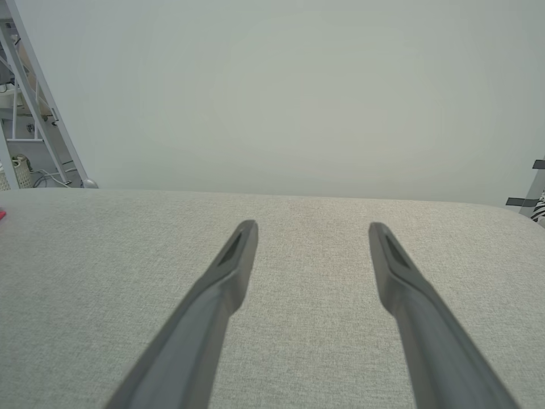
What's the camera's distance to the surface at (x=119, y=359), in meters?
The camera is separated from the surface at (x=119, y=359) by 0.248 m.
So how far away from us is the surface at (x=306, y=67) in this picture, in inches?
The distance between the lens and the surface at (x=306, y=67) is 21.4 in.
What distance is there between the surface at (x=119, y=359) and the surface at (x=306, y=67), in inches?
distance from the surface at (x=119, y=359) to the surface at (x=306, y=67) is roughly 21.1 in
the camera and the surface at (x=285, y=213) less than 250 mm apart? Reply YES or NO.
NO
